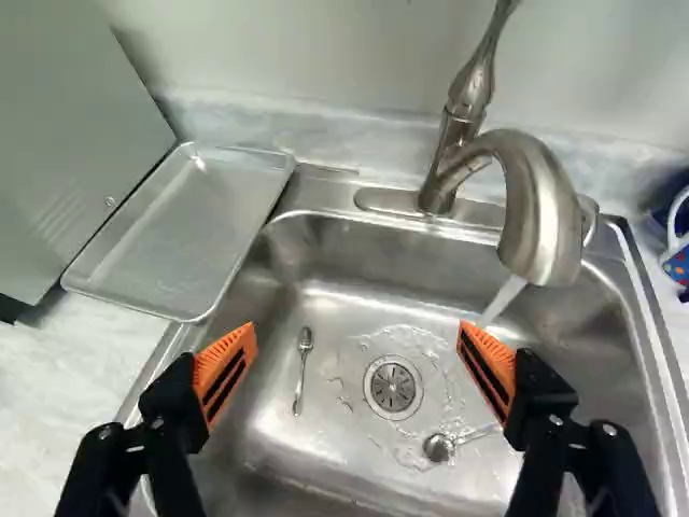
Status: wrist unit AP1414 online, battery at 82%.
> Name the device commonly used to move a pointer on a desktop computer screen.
A mouse
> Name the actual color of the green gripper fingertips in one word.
Orange
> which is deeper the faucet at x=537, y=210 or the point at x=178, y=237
point at x=178, y=237
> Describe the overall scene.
Two gripper fingers reach over a stainless steel basin with a couple of metal utensils lying in it. A shallow metal tray rests to the left on a pale countertop, and part of a patterned mug shows at the right edge.
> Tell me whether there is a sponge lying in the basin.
No, there isn't.
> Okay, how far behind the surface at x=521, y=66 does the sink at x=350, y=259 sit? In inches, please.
6.8
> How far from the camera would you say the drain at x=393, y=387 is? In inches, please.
19.4
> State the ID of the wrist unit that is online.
AP1414
